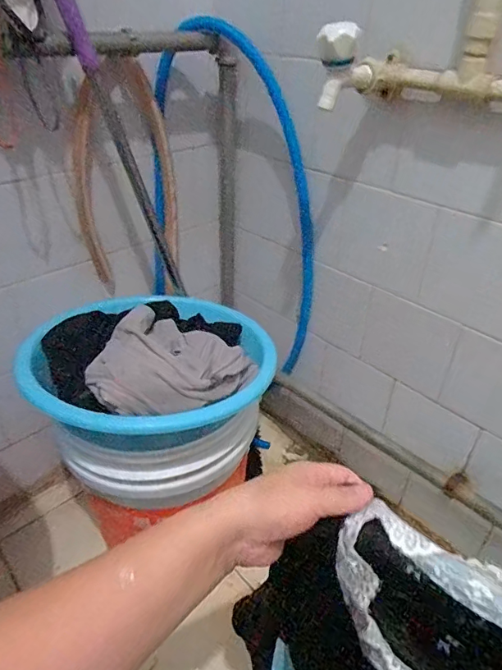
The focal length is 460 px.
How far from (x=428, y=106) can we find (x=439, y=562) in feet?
1.64

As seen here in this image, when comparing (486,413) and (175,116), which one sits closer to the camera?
(486,413)

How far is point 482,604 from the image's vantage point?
0.31 metres

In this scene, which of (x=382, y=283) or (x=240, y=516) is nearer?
(x=240, y=516)

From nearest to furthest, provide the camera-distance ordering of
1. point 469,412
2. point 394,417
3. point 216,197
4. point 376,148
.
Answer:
1. point 376,148
2. point 469,412
3. point 394,417
4. point 216,197

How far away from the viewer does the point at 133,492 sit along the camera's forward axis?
595 mm

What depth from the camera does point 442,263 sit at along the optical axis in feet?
2.10

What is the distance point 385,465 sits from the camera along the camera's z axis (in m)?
0.93

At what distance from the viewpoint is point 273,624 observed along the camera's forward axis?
0.47m

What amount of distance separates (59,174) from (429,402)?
67.8 centimetres

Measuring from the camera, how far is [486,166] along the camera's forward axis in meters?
0.54

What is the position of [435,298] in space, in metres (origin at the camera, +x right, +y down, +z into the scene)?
(0.269, -0.053, 0.669)

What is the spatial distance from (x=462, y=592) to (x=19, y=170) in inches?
27.95

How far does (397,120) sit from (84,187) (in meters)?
0.47

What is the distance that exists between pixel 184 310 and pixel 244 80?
0.39m

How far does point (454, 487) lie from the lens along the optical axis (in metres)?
0.72

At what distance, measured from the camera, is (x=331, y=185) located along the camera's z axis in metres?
0.71

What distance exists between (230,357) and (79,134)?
401 mm

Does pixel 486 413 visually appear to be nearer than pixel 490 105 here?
No

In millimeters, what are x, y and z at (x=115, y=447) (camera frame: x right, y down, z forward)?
(-166, 137, 561)

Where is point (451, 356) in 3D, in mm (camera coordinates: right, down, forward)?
(299, 32, 683)

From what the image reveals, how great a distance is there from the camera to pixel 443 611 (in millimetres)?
324

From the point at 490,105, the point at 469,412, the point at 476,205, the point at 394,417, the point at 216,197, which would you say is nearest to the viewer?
the point at 490,105
